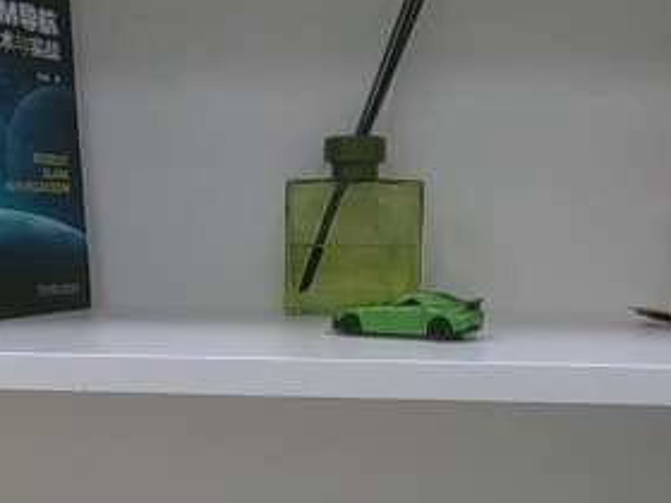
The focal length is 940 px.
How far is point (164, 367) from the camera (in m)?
0.437
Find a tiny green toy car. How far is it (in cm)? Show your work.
Location: (425, 312)
Edges: (334, 316), (482, 316)
Size in pixels = 482 - 334 = 148 px
Physical size ≈ 7.8 cm
Distance = focal length · physical size / size in pixels = 940 · 7.8 / 148 = 49.5 cm
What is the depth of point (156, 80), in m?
0.646
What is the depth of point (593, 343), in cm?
48.3
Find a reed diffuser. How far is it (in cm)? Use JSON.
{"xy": [355, 221], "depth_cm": 61.1}
